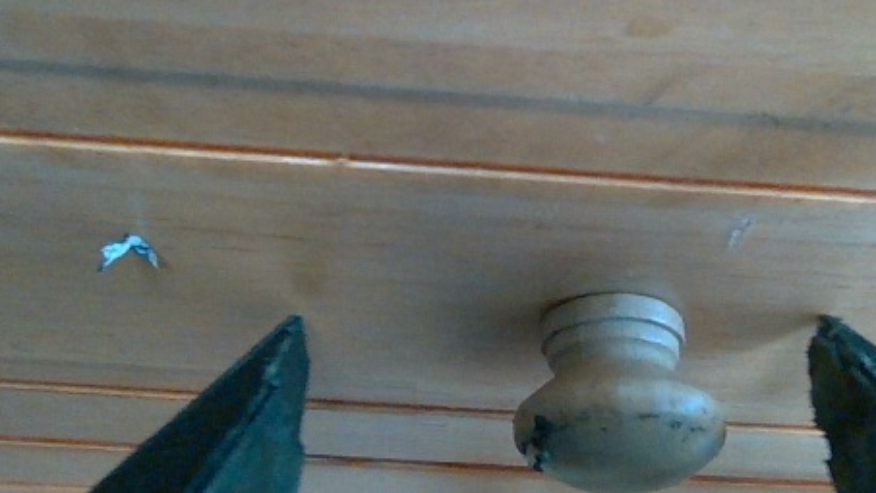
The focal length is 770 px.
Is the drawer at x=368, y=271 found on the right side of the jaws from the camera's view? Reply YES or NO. NO.
